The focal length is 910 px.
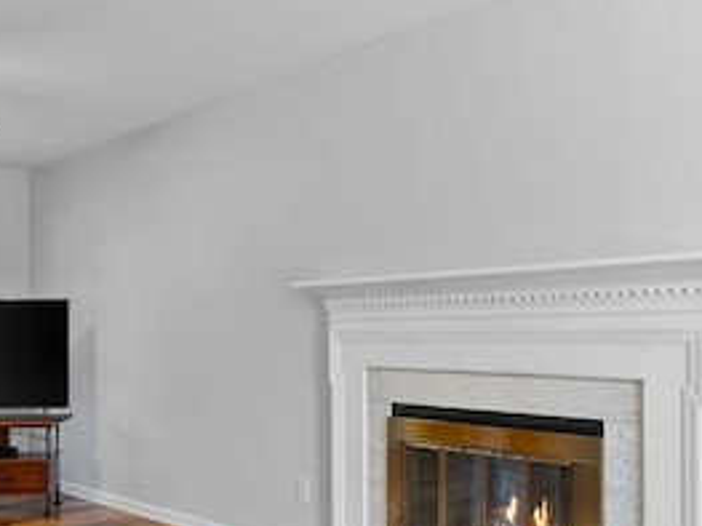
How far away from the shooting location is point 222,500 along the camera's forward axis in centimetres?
516

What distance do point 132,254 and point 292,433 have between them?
1.91 m

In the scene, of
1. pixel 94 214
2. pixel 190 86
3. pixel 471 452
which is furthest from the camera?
pixel 94 214

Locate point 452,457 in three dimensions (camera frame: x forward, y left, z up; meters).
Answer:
(4.07, -0.43, -0.86)

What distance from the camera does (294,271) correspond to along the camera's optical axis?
484 cm

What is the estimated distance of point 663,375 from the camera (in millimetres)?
3413

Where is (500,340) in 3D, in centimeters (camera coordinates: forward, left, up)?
(387, -58, -32)

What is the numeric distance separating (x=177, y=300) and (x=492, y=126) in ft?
7.81

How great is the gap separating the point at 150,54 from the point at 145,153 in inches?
59.5

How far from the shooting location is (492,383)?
391 cm

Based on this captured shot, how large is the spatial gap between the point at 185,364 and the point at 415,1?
2.58 m

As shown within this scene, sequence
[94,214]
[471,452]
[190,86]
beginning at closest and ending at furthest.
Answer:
[471,452]
[190,86]
[94,214]

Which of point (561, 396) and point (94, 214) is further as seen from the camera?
point (94, 214)

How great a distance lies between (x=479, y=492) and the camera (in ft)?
13.0

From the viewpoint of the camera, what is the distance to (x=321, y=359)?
4696mm

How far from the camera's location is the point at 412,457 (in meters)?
4.24

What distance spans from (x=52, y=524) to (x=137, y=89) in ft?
8.90

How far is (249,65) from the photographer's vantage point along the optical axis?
15.6ft

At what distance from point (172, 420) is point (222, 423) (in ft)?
1.70

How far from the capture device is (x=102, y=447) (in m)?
6.17

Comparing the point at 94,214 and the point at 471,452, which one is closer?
the point at 471,452

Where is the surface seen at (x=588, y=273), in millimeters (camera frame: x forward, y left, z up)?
(3514, -828, -51)

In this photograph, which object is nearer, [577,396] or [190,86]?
[577,396]
